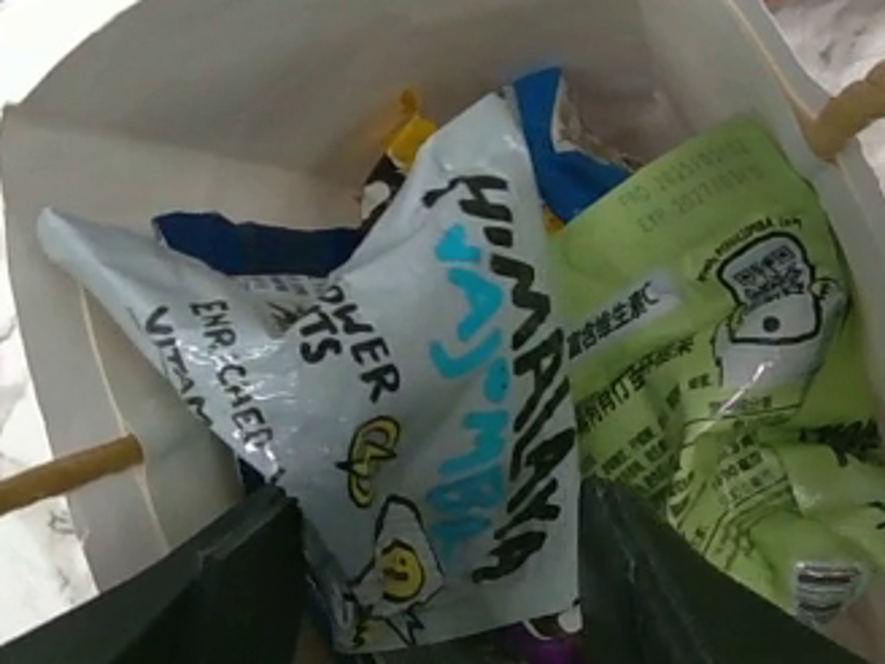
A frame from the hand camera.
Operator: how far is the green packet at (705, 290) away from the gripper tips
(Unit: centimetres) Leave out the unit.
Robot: 5.0
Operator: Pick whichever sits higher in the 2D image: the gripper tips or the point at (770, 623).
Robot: the gripper tips
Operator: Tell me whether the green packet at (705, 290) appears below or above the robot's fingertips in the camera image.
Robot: above
